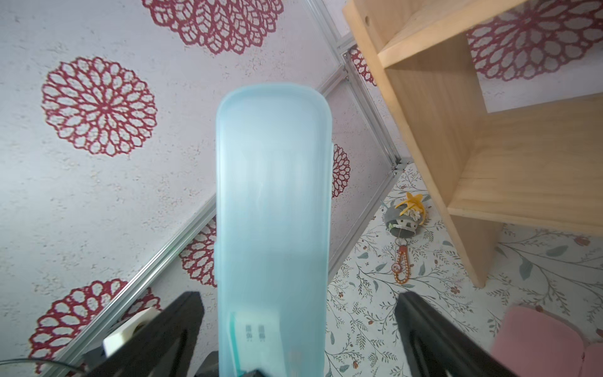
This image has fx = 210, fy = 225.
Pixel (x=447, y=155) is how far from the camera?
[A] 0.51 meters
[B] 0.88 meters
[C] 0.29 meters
[C] 0.29 meters
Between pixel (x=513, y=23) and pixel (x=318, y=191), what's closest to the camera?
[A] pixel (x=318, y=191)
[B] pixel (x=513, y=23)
[A] pixel (x=318, y=191)
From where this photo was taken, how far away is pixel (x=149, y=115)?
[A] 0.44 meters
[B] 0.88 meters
[A] 0.44 meters
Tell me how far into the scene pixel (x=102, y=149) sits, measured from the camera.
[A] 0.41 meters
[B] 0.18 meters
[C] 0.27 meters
[A] 0.41 meters
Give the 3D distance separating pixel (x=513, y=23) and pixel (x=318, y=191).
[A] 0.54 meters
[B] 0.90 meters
[A] 0.54 meters
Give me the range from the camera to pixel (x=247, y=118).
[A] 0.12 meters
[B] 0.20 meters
[A] 0.12 meters
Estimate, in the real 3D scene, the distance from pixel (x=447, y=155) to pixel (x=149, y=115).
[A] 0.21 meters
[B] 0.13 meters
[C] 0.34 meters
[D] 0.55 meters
[D] 0.55 meters
